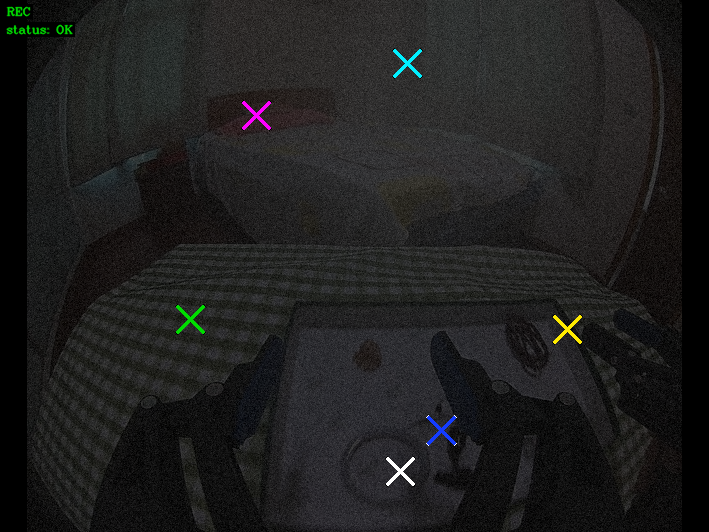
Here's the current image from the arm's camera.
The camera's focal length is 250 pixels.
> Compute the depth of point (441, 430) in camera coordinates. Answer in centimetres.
approx. 17.6 cm
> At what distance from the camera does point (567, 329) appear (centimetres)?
approx. 22.7 cm
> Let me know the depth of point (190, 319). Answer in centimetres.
approx. 26.0 cm
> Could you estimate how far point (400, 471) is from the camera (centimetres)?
approx. 14.9 cm
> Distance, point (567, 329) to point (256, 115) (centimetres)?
approx. 218.7 cm
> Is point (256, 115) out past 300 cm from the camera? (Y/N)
N
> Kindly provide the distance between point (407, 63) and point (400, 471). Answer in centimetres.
approx. 223.1 cm
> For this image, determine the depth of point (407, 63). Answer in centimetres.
approx. 142.2 cm
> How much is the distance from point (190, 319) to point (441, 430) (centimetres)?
approx. 30.2 cm
